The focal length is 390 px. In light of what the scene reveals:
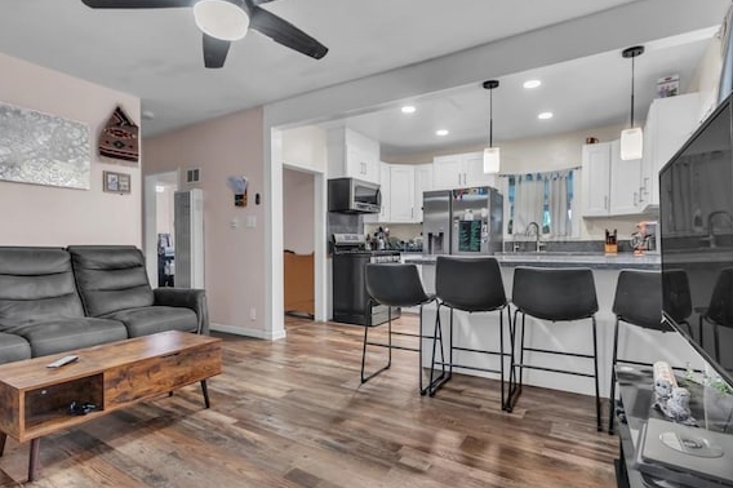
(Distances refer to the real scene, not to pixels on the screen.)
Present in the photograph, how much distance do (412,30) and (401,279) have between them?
1749mm

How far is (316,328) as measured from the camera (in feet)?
15.8

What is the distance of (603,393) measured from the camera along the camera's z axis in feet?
8.43

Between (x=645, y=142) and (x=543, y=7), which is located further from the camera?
(x=645, y=142)

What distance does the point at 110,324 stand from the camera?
2761mm

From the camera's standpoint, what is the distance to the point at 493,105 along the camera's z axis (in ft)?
13.8

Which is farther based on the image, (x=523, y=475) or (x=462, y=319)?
(x=462, y=319)

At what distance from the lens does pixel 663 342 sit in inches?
94.6

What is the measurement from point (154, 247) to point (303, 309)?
2405 millimetres

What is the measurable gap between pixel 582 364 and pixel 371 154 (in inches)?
159

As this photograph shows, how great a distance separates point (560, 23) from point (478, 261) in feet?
5.69

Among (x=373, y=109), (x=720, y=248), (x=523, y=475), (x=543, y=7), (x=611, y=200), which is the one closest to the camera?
(x=720, y=248)

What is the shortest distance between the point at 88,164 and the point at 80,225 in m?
0.57

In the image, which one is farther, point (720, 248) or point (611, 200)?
point (611, 200)

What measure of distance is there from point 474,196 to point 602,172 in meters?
1.48

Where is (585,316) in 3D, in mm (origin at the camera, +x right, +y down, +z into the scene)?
(1241, 416, 2223)

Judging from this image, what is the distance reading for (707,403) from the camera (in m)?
1.14

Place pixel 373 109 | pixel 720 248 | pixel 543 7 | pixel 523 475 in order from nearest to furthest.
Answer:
pixel 720 248, pixel 523 475, pixel 543 7, pixel 373 109

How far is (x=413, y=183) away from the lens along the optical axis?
6.19m

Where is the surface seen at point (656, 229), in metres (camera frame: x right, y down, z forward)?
(3.14, -0.16, 4.28)

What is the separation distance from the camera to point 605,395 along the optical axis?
8.44 feet

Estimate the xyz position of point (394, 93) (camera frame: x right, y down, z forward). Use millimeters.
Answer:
(237, -1295, 3372)

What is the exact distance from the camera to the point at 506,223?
5.54 metres
